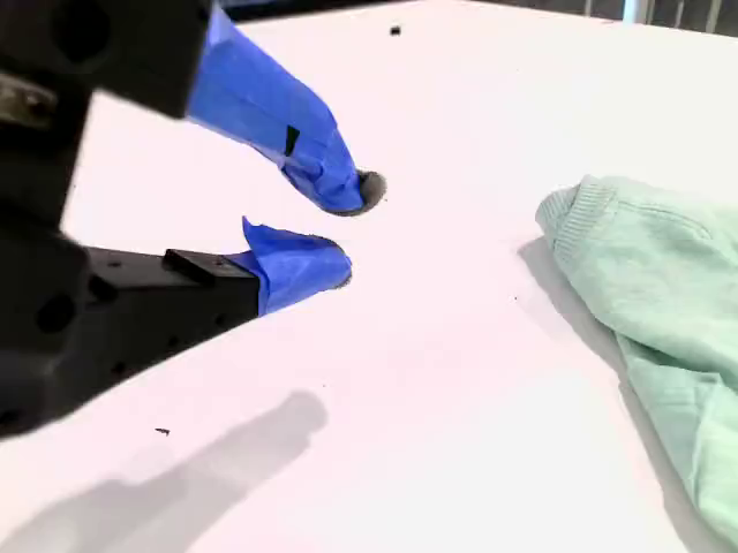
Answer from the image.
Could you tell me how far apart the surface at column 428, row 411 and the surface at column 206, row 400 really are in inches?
2.7
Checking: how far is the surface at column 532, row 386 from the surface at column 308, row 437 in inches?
2.7
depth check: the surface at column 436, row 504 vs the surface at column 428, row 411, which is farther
surface at column 428, row 411
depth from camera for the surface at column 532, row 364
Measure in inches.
6.3
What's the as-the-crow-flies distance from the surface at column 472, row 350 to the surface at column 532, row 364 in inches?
0.8
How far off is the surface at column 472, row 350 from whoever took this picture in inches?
6.5
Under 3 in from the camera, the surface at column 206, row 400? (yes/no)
no
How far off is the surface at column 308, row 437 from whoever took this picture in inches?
5.6
